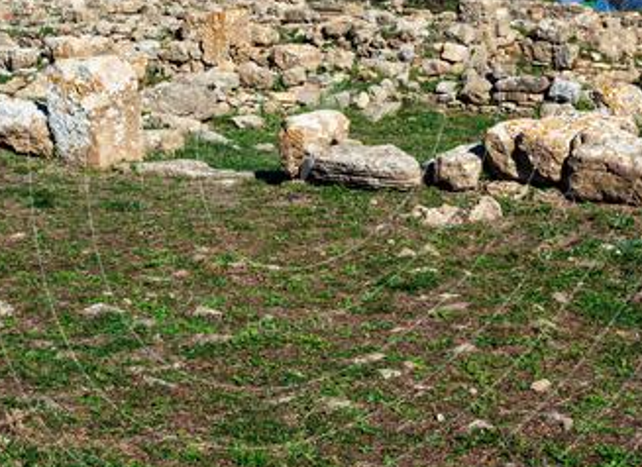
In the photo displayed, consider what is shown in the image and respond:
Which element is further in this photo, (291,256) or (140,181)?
(140,181)

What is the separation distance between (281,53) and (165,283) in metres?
14.9

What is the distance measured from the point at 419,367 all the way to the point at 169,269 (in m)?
3.33

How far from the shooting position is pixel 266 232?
460 inches

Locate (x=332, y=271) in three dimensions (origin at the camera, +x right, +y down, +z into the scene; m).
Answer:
(0.12, 0.38, 10.34)

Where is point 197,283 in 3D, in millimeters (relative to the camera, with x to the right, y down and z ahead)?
(-1183, 473, 9910)

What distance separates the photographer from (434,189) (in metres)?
13.5

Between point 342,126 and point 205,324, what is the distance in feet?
22.2

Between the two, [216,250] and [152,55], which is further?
[152,55]

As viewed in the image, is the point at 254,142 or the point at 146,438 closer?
the point at 146,438

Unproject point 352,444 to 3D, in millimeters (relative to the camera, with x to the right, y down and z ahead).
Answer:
(201, 1351, 6712)

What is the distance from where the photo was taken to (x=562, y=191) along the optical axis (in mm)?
12876

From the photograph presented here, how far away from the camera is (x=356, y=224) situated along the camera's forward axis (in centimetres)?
1197

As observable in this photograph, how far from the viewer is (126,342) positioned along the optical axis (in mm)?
8325

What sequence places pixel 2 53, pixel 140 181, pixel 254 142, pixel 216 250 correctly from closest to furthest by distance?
1. pixel 216 250
2. pixel 140 181
3. pixel 254 142
4. pixel 2 53

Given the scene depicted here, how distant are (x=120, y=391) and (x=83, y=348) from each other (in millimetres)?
867

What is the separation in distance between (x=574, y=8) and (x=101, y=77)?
23421 millimetres

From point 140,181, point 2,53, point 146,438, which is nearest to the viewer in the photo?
point 146,438

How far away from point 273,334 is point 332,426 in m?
1.77

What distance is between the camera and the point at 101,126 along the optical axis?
15.0 m

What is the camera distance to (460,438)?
267 inches

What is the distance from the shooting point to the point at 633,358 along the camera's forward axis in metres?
8.12

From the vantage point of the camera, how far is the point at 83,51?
2132 centimetres
